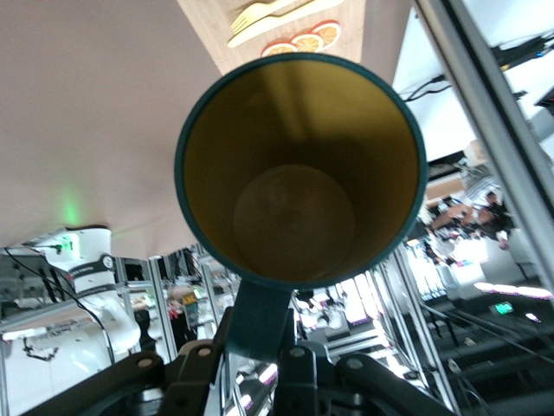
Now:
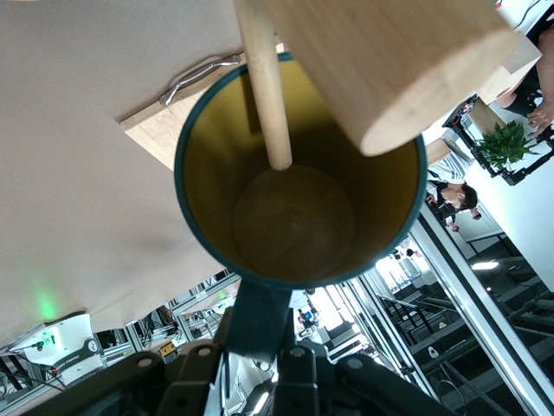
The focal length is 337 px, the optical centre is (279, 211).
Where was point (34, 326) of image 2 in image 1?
[55, 228]
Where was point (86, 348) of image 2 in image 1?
[100, 262]
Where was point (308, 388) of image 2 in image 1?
on the gripper
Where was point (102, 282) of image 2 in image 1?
[125, 195]
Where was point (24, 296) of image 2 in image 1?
[43, 185]
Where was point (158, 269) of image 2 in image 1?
hidden
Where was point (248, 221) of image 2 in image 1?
moved
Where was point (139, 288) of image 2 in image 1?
[165, 217]
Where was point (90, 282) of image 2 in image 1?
[112, 190]
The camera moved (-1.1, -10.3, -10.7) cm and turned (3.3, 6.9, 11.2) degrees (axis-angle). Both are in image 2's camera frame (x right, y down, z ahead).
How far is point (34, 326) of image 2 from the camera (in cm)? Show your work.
In image 1: (55, 228)
Lens distortion: small
Corrected for the turn = (55, 228) rotated by (-3.3, -6.9, -11.2) degrees = (0, 302)
Parallax in x = 0 - 34 = -34 px
Pixels from centre = 0 - 279 = -279 px
Depth = (focal length * move right - pixels from centre * move ahead) / parallax = (337 * (-1.1) - (-279) * (-10.7)) / (-34) = (-370.7 - 2985.3) / (-34) = -3356 / (-34) = 98.7 cm
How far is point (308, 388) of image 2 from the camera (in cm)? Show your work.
In image 1: it moves with the camera, so can't triangulate
Estimated depth ≈ 9.2 cm
